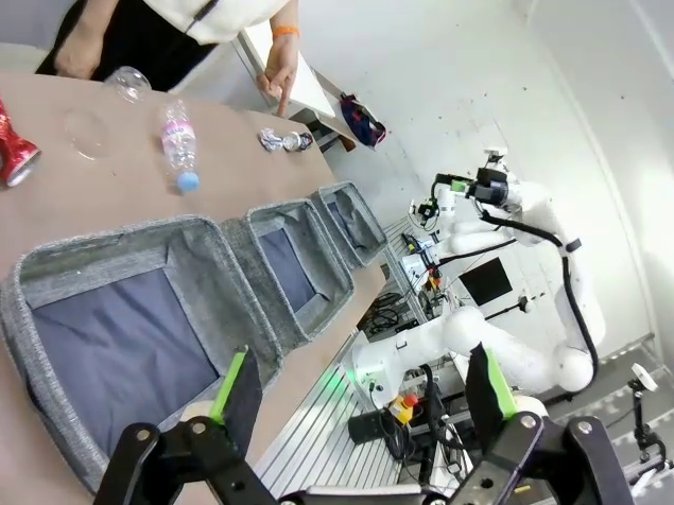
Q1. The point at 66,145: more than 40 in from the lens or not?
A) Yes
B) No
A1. B

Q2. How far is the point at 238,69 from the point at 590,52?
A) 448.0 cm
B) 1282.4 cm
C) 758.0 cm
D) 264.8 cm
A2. D

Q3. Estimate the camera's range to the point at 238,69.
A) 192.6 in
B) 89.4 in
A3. B

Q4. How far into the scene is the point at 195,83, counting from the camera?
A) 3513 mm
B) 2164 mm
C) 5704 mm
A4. B

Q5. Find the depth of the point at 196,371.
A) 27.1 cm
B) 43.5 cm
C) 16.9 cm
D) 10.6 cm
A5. B

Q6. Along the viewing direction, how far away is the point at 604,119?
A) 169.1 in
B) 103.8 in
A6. B

